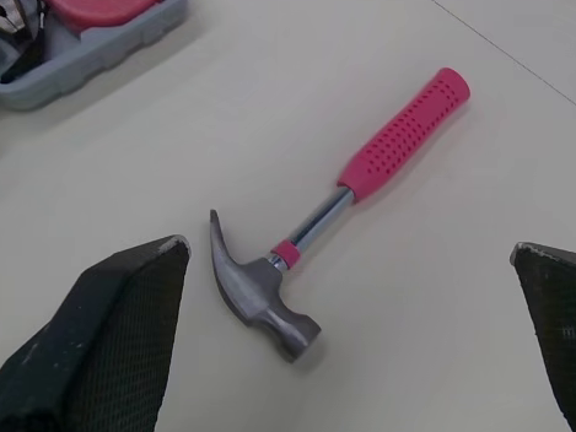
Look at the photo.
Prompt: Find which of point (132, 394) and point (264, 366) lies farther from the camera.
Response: Point (264, 366), it's more distant.

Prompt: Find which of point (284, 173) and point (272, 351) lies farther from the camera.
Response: Point (284, 173), it's more distant.

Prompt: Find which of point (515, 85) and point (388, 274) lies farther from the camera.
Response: Point (515, 85), it's more distant.

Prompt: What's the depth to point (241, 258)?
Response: It's about 221 mm away.

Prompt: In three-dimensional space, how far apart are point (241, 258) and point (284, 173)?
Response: Around 50 mm, point to point.

